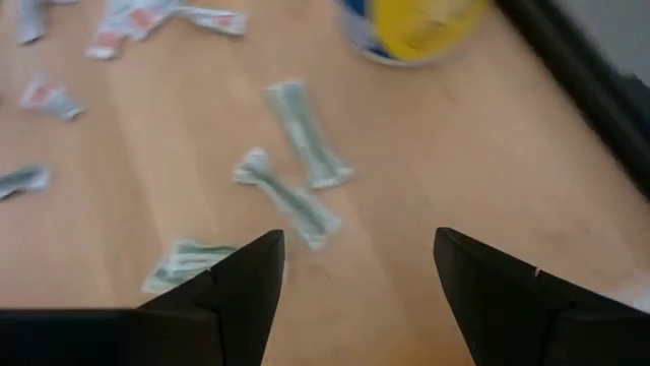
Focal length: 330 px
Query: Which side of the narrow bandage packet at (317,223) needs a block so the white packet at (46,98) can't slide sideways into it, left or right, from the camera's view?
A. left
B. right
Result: A.
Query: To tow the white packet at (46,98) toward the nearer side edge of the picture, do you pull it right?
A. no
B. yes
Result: A.
